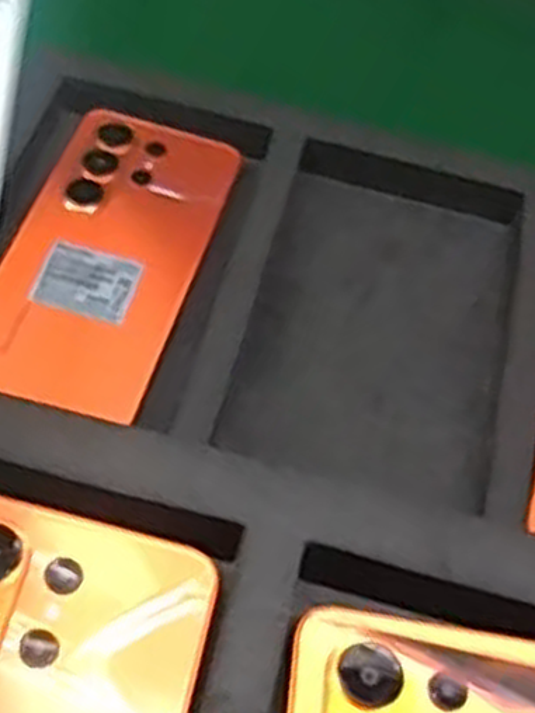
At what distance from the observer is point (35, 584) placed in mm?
264

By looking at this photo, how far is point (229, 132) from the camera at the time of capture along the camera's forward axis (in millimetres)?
498

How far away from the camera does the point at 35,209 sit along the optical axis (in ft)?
1.50

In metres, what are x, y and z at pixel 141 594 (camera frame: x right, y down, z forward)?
(-0.032, 0.061, 0.267)

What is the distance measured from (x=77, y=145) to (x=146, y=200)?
0.05 meters

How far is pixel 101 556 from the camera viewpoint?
27.1cm

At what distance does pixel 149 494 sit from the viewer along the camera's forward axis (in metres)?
0.28

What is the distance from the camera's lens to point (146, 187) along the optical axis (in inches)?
18.74

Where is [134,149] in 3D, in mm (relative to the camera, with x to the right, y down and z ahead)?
(-62, -94, 488)

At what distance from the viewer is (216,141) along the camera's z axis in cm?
49.7

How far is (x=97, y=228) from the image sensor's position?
0.46 meters

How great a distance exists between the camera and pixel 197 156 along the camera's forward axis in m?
0.49

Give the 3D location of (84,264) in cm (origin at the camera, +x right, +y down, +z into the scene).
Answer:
(-7.7, -3.8, 44.4)
